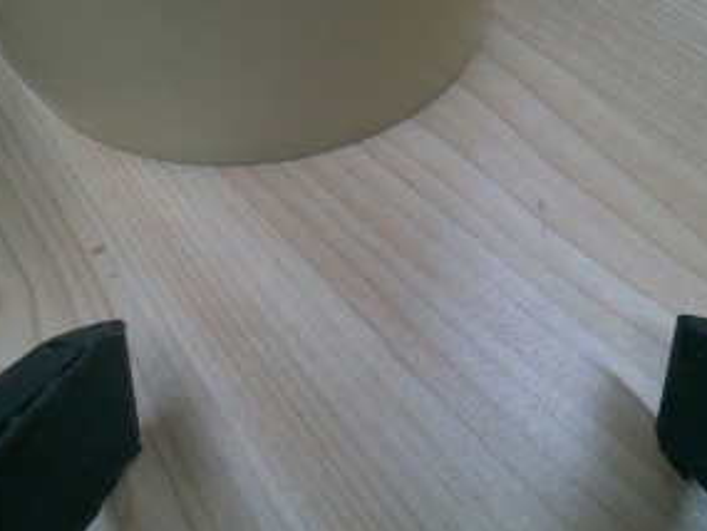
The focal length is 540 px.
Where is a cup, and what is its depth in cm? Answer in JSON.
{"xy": [197, 80], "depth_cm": 10.0}
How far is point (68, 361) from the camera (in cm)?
6.7
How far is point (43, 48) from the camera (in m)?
0.10
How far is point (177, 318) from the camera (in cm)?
10.6
